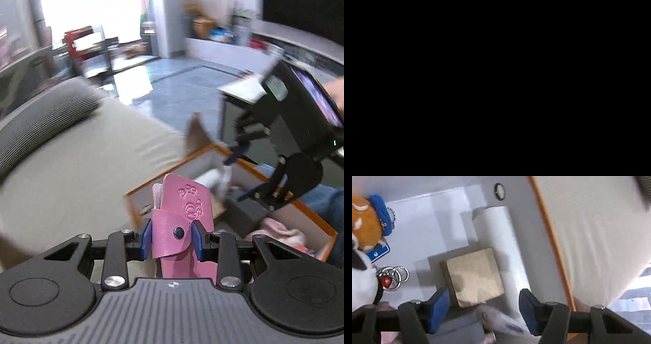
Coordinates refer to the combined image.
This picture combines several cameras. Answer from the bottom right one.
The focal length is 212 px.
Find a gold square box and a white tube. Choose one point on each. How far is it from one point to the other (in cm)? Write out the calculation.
Gold square box: at (473, 277), depth ≈ 22.8 cm
White tube: at (497, 233), depth ≈ 24.9 cm
Difference in the image plane ≈ 5.6 cm
Depth difference = 24.9 − 22.8 = 2.1 cm
Straight-line distance = √(difference in the image plane² + depth difference²) = √(5.6² + 2.1²) = 6.0 cm
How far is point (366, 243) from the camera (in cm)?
18.4
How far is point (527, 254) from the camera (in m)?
0.242
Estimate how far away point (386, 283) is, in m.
0.221
